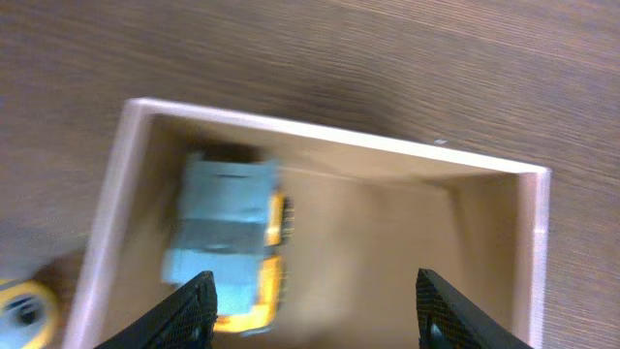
Estimate the distance from the camera to the box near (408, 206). ~0.238 m
how much do we shift the wrist sideways to center the fingers on the box right 0.076 m
